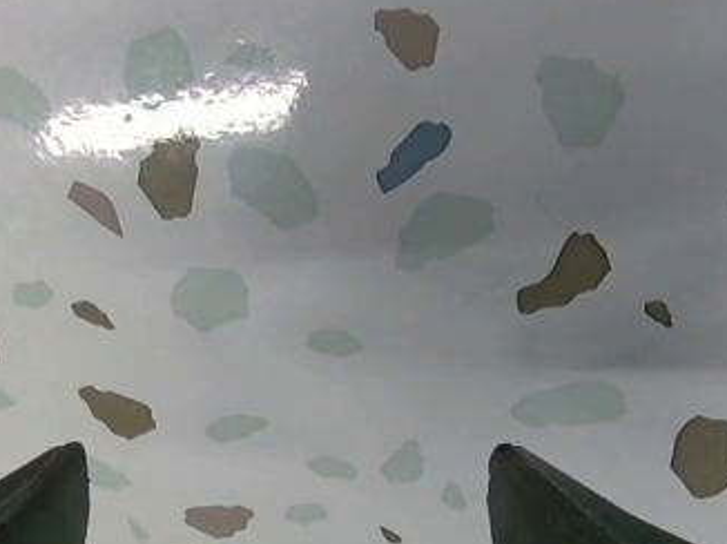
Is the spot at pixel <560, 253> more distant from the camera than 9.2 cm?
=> Yes
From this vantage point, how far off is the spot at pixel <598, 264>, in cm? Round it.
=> 15
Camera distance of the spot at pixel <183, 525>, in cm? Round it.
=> 22
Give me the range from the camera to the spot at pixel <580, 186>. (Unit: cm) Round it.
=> 15
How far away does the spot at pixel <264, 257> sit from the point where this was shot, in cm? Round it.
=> 17
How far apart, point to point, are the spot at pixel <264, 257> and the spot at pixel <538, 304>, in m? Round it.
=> 0.05
